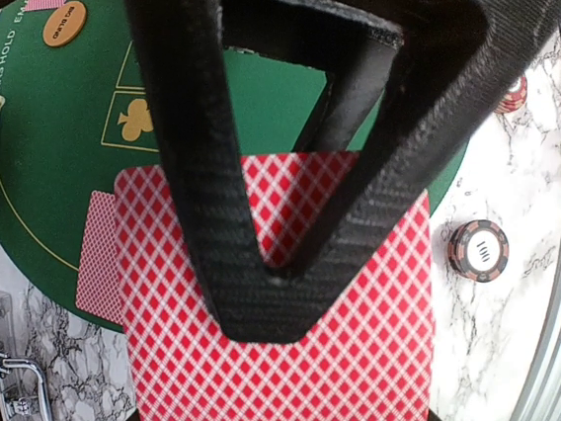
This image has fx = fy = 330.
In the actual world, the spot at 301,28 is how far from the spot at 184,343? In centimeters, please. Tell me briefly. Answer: ~7.7 centimetres
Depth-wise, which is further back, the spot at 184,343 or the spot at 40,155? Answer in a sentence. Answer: The spot at 40,155 is the more distant one.
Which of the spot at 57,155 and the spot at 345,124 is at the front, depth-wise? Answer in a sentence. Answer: The spot at 345,124 is nearer the lens.
